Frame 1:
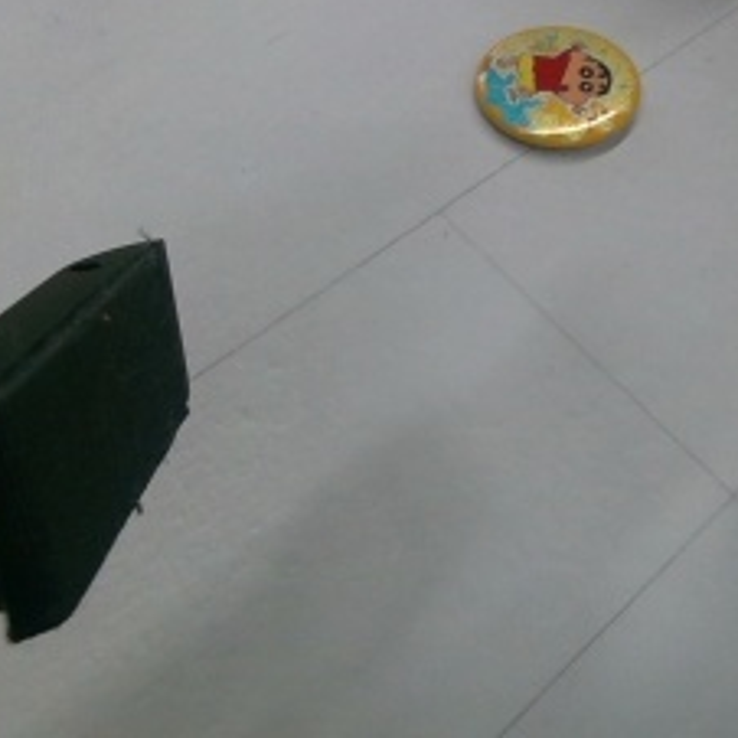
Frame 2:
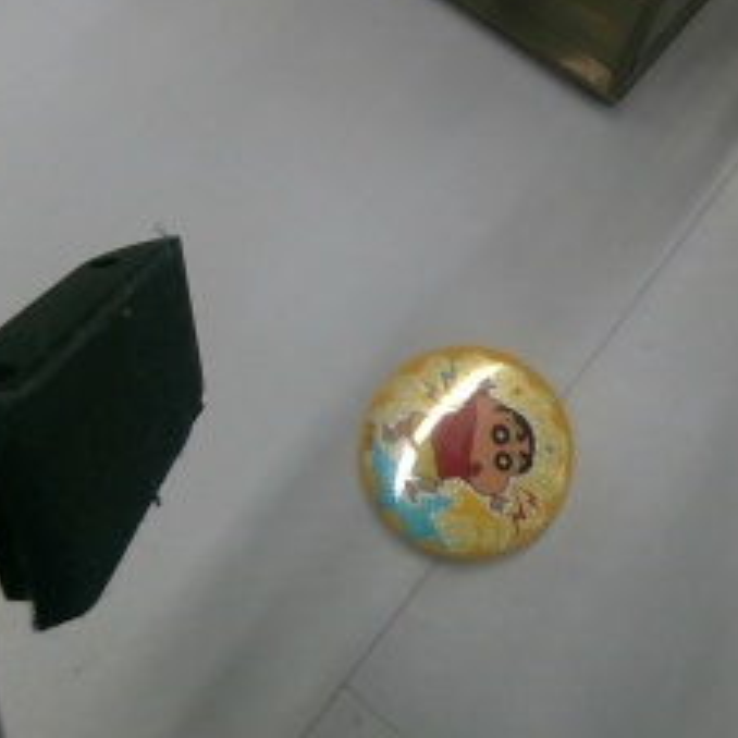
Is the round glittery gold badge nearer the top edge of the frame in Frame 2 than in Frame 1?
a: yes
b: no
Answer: b
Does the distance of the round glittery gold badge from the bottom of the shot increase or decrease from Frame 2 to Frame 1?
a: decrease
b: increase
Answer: b
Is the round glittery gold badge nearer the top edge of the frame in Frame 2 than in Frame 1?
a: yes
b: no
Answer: b
